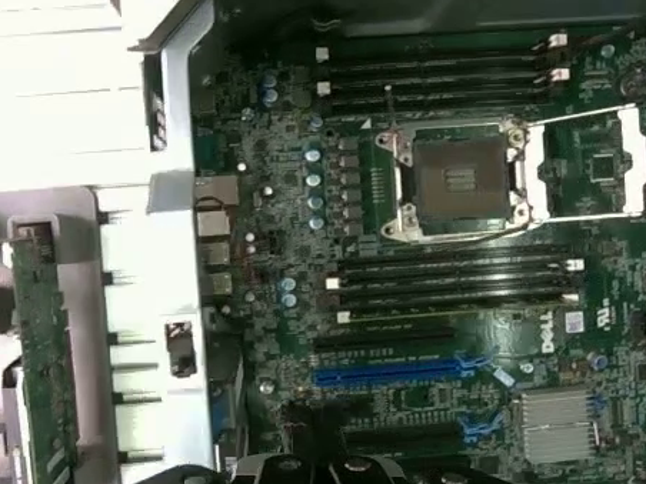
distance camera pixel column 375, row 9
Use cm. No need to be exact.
32 centimetres.
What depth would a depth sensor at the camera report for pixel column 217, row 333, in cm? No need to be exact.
32 centimetres.
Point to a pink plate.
No pink plate in view.
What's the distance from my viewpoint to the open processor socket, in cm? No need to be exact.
35 centimetres.
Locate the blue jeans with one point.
Not in the image.
